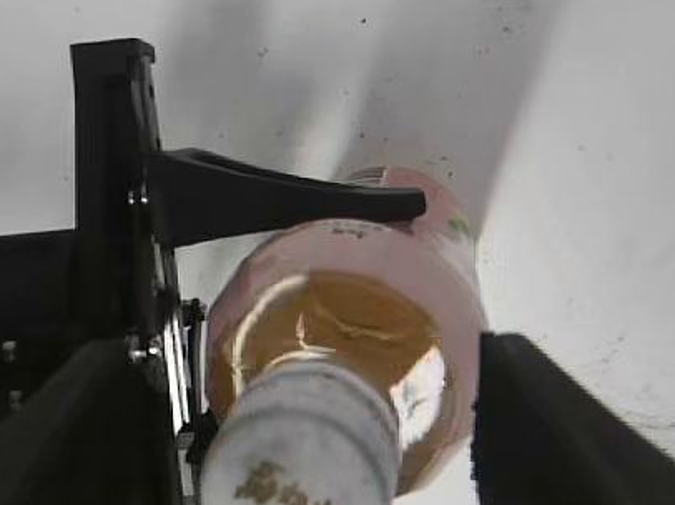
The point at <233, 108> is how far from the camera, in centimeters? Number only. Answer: 33.3
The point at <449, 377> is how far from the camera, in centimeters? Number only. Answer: 15.2
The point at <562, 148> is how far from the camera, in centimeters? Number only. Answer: 31.6
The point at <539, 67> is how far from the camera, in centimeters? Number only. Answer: 31.1
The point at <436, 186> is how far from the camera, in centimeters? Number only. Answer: 31.3
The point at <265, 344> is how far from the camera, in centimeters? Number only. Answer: 14.9
